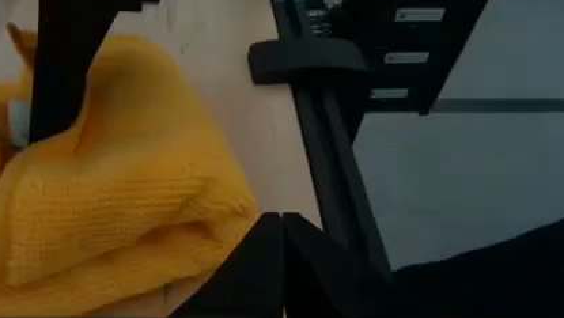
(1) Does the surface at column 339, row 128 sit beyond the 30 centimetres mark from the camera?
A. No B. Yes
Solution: A.
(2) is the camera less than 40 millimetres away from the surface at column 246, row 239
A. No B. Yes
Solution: A.
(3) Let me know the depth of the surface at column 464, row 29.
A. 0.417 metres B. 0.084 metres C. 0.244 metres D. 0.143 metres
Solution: A.
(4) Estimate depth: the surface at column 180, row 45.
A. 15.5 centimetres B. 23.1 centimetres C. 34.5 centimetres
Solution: B.
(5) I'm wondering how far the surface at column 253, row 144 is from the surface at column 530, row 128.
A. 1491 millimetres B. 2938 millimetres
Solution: A.
